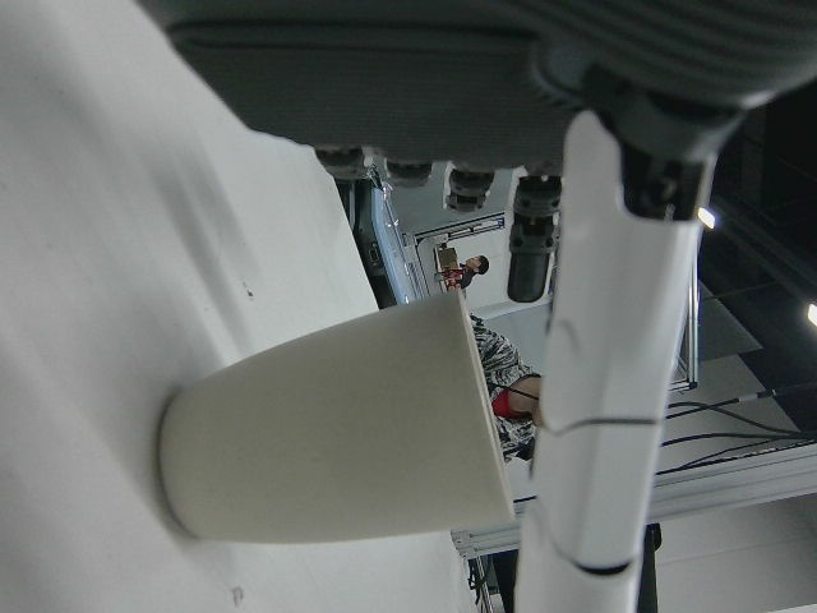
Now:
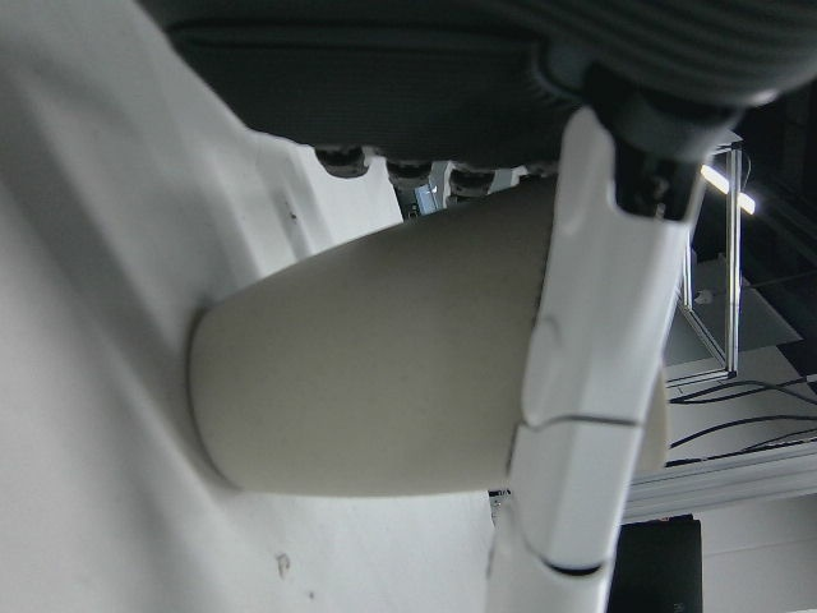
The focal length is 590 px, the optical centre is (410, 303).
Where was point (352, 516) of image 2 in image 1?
[301, 549]
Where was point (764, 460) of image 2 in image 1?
[700, 476]
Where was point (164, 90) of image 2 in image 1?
[139, 219]
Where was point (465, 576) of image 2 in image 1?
[417, 593]
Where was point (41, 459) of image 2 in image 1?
[55, 534]
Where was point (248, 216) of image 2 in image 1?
[209, 305]
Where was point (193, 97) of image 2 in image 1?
[163, 216]
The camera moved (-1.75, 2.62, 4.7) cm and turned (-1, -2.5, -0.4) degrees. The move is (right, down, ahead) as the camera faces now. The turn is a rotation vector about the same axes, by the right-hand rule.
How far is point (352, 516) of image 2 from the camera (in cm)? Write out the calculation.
Match in image 1: (301, 549)
Lens distortion: small
Without the rotation = (301, 549) rotated by (1, 2.5, 0.4) degrees = (326, 535)
Shift in x = 326 − 352 = -26 px
Pixels from centre = 326 − 410 = -84 px
Depth = (focal length × move right − pixels from centre × move ahead) ÷ shift = (590 × (-1.75) − (-84) × 4.7) ÷ (-26) = (-1032.5 − (-394.8)) ÷ (-26) = -637.7 ÷ (-26) = 24.5 cm
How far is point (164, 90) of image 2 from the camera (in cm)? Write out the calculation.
Match in image 1: (139, 219)
Lens distortion: small
Without the rotation = (139, 219) rotated by (1, 2.5, 0.4) degrees = (170, 208)
Shift in y = 208 − 90 = 118 px
Pixels from centre = 208 − 303 = -95 px
Depth = (focal length × move down − pixels from centre × move ahead) ÷ shift = (590 × 2.62 − (-95) × 4.7) ÷ 118 = (1545.8 − (-446.5)) ÷ 118 = 1992.3 ÷ 118 = 16.9 cm
